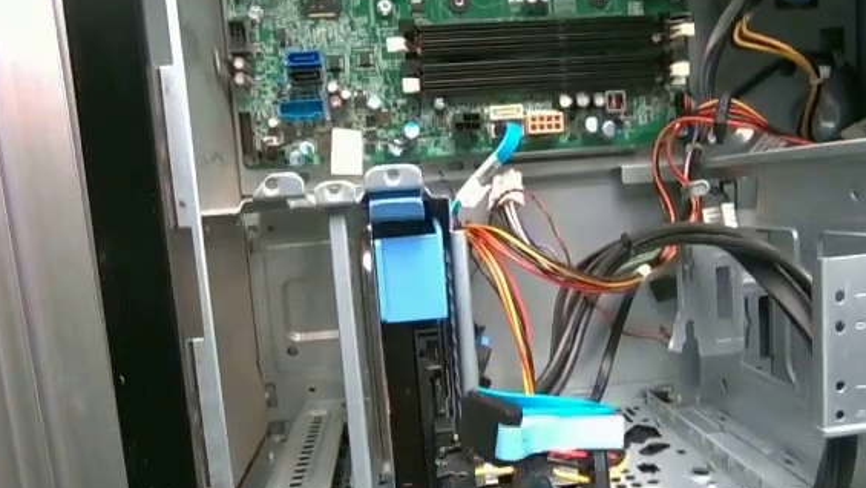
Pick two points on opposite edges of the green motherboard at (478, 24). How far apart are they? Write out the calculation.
Actual span ~ 22.5 cm
Opposite edges: (229, 24), (662, 24)
Span in the image = 662 - 229 = 433 px
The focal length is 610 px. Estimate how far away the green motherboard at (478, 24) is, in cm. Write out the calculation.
Distance from the camera = focal length * actual span / span in the image = 610 * 22.5 / 433 = 31.7 cm
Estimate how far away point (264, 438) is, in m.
0.32
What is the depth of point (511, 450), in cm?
17.7
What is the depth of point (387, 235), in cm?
18.9
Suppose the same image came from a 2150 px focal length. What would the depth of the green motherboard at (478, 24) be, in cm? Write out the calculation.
Distance from the camera = focal length * actual span / span in the image = 2150 * 22.5 / 433 = 111.7 cm
